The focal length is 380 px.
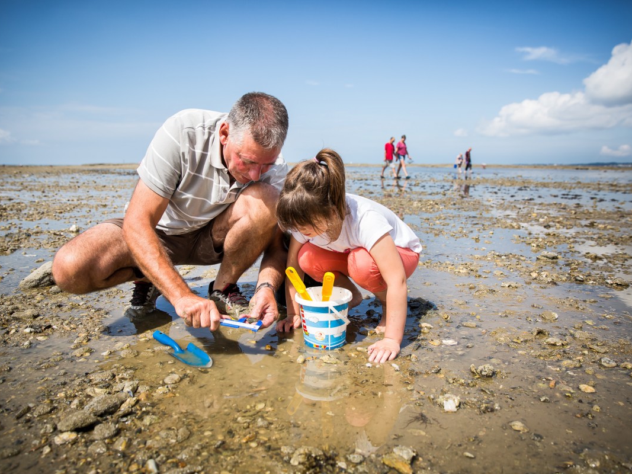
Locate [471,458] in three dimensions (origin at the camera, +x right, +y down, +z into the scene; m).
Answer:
(0.63, 0.90, 1.54)

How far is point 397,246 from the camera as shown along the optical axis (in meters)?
2.78

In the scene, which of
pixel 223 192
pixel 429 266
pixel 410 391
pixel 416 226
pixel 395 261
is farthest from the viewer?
pixel 416 226

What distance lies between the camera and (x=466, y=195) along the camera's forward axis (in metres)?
13.1

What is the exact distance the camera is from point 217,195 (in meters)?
2.93

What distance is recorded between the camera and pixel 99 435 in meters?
1.68

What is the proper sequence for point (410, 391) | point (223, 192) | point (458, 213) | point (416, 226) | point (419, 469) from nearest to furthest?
point (419, 469), point (410, 391), point (223, 192), point (416, 226), point (458, 213)

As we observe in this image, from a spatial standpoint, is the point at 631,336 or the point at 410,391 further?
the point at 631,336

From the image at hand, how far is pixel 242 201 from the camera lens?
3.03 m

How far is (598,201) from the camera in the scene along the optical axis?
11002 millimetres

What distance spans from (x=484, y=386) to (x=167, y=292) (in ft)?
6.37

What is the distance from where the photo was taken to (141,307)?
3118 millimetres

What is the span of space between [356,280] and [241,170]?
1161 millimetres

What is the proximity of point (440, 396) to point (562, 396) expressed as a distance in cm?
62

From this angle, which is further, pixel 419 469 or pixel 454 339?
pixel 454 339

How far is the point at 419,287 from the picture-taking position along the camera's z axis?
3.77 m

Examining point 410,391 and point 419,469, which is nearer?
point 419,469

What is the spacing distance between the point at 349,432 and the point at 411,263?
1475 millimetres

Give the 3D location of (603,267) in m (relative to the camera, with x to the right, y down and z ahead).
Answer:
(3.19, 0.34, 4.19)

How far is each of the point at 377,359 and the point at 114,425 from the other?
1437 millimetres

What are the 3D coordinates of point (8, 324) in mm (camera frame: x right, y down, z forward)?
(-2261, 647, 2824)

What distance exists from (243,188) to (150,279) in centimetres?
102

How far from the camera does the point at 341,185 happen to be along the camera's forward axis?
247 cm
